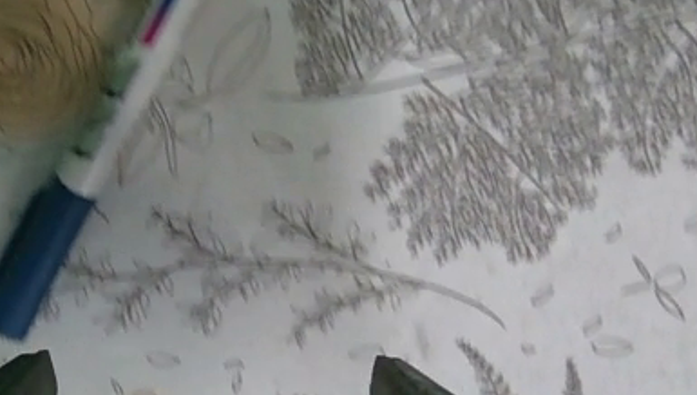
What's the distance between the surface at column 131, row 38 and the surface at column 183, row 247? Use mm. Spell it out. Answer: Forty-nine millimetres.
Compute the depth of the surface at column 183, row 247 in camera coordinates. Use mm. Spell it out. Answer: One hundred eighty-one millimetres.
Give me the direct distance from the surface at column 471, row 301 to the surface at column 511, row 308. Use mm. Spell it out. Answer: Ten millimetres.
